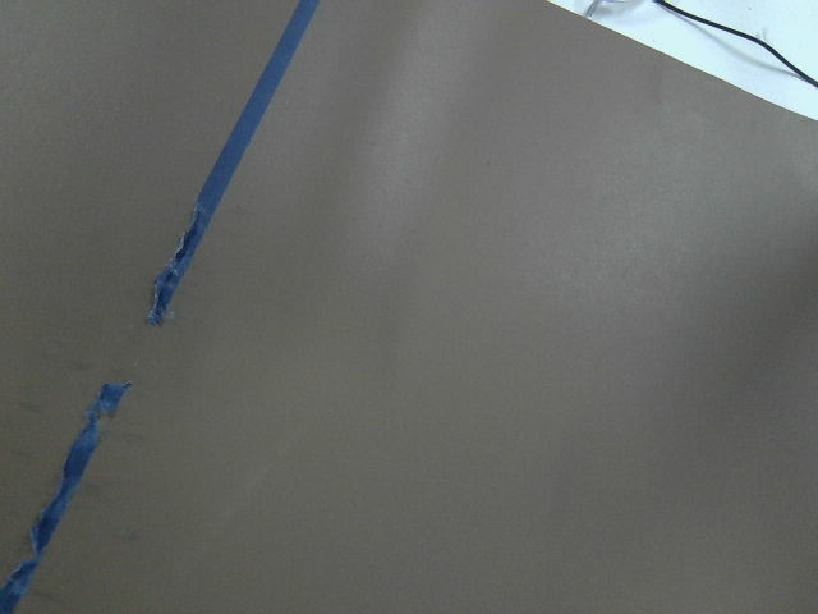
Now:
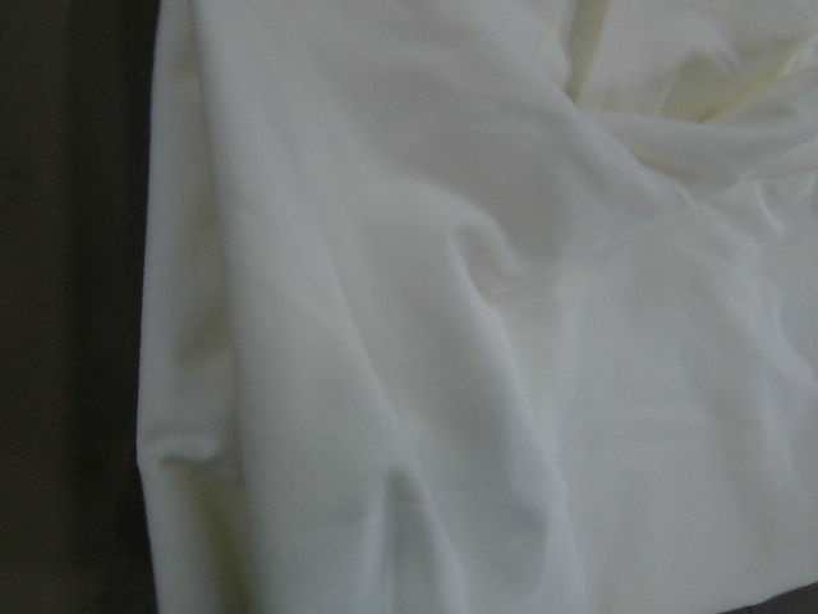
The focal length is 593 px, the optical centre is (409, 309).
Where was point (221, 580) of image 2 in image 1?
out of view
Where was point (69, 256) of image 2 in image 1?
out of view
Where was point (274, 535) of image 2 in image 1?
out of view
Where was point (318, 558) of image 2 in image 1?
out of view
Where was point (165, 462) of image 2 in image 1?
out of view
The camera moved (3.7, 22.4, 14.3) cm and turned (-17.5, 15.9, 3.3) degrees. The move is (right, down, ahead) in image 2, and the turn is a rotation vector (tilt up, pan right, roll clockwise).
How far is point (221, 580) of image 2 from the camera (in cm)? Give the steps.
In image 1: out of view, so can't triangulate
Estimated depth ≈ 15.1 cm
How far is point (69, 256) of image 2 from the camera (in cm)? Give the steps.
In image 1: out of view, so can't triangulate
Estimated depth ≈ 14.5 cm
